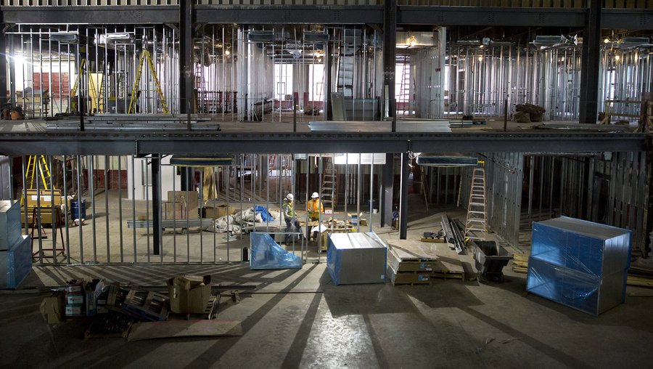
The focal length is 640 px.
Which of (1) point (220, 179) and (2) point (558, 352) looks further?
(1) point (220, 179)

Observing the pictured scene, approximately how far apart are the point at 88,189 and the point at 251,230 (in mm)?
11212

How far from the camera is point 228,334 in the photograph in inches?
452

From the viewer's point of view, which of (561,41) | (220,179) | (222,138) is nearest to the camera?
(222,138)

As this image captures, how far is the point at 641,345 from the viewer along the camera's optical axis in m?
11.4

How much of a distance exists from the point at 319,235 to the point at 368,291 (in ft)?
9.80

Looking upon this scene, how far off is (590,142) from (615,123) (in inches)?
239

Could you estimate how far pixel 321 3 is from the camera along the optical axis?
69.4 feet

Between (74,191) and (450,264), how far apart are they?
15256 mm

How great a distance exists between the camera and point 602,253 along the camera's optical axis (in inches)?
496

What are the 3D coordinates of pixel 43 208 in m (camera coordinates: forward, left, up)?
(20.12, 8.95, -0.75)

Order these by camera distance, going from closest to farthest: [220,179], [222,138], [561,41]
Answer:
[222,138] < [561,41] < [220,179]

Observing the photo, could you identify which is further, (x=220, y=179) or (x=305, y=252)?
(x=220, y=179)

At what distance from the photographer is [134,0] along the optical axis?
20.8 metres

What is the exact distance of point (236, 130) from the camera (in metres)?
15.9

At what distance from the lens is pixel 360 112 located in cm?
2203

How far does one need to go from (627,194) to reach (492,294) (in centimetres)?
670

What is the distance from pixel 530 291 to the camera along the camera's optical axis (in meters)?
14.1

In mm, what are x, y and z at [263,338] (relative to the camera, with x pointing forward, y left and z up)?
(11398, 1125, -2764)

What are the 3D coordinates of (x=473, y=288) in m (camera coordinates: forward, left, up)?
(14.45, -3.34, -2.37)

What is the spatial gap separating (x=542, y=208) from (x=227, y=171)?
1217 cm

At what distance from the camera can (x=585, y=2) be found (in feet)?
68.6

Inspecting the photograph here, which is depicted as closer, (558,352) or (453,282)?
(558,352)
